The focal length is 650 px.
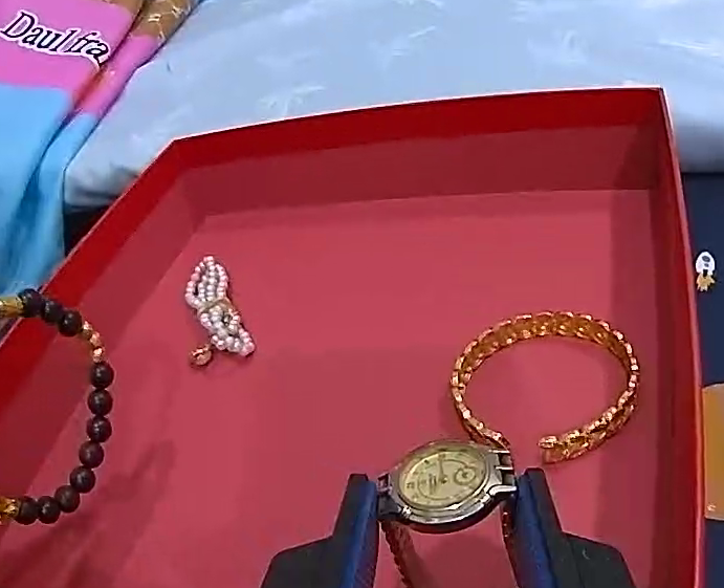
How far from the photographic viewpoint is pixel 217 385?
24.5 cm

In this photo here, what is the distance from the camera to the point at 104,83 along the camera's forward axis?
0.449m

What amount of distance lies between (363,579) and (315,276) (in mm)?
193

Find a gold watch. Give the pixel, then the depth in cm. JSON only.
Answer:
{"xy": [437, 472], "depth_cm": 11.8}

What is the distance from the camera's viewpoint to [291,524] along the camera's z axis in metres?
0.188

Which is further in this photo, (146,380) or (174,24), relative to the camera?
(174,24)

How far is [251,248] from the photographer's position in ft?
1.009

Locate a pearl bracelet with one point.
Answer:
(219, 312)

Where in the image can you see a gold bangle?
(548, 386)

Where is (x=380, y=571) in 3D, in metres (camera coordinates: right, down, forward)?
(0.004, 0.076, 0.167)

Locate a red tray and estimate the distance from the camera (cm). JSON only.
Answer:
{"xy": [423, 113], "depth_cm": 27.0}

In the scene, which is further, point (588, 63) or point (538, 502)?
point (588, 63)

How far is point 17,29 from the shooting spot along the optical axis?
18.38 inches

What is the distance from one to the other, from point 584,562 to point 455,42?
0.324 metres

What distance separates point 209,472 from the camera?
8.40 inches

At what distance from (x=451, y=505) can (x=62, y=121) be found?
411 mm

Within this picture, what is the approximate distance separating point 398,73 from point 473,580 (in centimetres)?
26.5

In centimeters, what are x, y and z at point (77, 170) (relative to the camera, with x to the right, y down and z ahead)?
(-18.3, -8.0, 38.3)

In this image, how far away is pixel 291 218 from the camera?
31.5 cm

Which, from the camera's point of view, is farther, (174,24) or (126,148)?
(174,24)

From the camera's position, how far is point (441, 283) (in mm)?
249
